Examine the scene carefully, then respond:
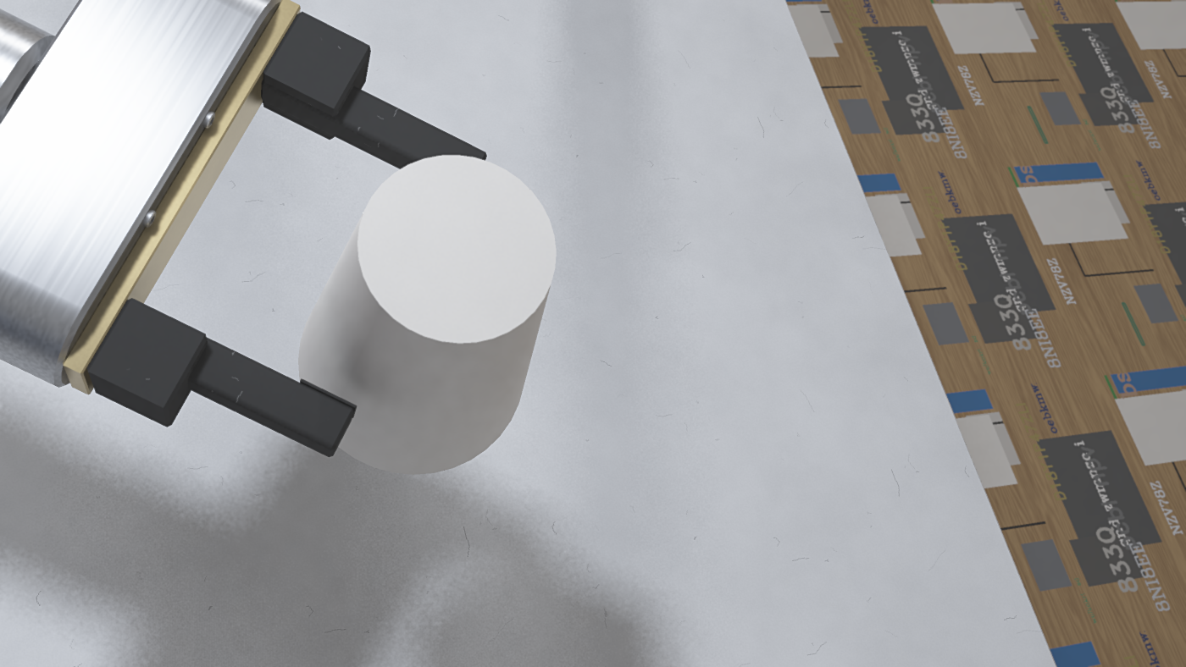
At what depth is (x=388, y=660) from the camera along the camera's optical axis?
2.085 feet

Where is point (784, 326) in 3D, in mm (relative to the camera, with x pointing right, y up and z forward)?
(96, 4, 780)

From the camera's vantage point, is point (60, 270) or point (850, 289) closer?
point (60, 270)

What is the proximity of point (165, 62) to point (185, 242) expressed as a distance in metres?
0.281

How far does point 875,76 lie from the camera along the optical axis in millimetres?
1846

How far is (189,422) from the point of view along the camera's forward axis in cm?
66.6

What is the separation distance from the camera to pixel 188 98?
43.9 cm

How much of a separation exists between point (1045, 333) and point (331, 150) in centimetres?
113.7

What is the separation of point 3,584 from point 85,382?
0.221 m

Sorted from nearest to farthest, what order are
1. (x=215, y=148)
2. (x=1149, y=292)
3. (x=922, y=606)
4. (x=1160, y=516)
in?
1. (x=215, y=148)
2. (x=922, y=606)
3. (x=1160, y=516)
4. (x=1149, y=292)

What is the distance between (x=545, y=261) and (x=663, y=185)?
1.329 feet

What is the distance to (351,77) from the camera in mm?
459

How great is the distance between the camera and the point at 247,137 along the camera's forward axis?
0.751 metres

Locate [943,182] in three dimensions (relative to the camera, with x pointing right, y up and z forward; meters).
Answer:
(0.400, 0.173, 1.786)

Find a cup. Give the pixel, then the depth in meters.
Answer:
[433, 314], 0.397 meters

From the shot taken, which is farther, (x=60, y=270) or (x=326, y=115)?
(x=326, y=115)

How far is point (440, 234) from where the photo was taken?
1.325 feet

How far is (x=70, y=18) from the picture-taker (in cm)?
43.8
